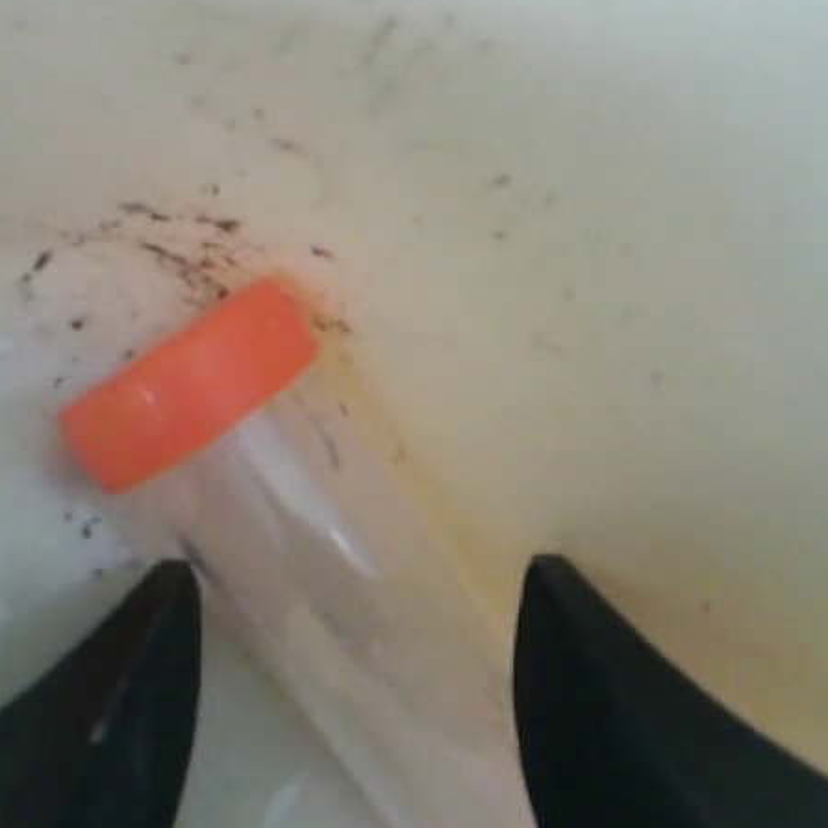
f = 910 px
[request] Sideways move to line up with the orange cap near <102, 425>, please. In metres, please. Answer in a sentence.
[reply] The TCP must translate sideways to align with the orange cap near <102, 425>, by 0.029 meters to the left.
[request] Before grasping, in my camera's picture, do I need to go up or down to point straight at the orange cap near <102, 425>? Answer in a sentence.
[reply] In the camera picture, the jaws need to travel toward the orange cap near <102, 425> by going up.
